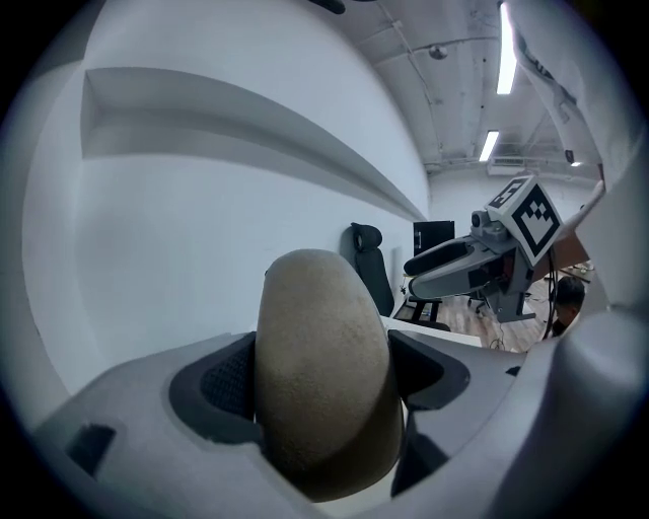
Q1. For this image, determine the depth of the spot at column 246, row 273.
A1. 47.1 cm

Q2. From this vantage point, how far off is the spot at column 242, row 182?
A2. 44.3 cm

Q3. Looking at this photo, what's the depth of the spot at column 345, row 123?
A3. 58.2 cm

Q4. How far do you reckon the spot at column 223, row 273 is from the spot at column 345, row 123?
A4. 81.2 cm

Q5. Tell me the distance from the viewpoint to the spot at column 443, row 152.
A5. 276.7 cm

